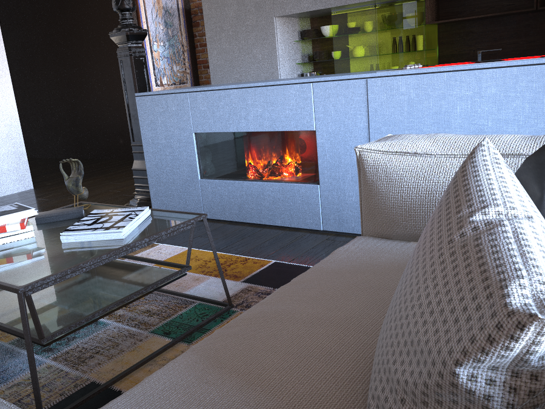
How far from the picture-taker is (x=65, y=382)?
169 centimetres

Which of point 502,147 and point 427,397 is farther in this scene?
point 502,147

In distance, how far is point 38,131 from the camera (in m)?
7.61

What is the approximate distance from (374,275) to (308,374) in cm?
47

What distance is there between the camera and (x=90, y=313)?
1731 mm

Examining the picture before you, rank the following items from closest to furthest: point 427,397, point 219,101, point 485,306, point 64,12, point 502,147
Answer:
point 485,306 → point 427,397 → point 502,147 → point 219,101 → point 64,12

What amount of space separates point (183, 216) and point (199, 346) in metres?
0.95

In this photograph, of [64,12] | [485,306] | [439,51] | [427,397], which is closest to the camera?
[485,306]

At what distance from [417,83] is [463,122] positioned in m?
0.27

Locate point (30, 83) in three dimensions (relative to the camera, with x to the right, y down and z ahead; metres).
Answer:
(-3.36, -1.68, 7.43)

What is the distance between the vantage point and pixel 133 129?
3941 mm

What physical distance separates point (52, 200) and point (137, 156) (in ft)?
3.78

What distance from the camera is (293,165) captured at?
9.92 ft

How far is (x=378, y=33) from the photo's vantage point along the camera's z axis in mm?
5244

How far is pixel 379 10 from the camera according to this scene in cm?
519

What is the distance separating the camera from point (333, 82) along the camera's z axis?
9.00 ft

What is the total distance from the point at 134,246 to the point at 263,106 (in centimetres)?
152

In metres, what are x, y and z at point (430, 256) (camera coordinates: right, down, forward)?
(0.20, 0.07, 0.68)

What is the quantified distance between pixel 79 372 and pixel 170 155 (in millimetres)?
1988

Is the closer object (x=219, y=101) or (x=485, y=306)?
(x=485, y=306)

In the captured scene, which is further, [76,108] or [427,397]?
[76,108]

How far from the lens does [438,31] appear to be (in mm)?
5280

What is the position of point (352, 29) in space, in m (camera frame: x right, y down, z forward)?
(0.79, -1.74, 5.38)
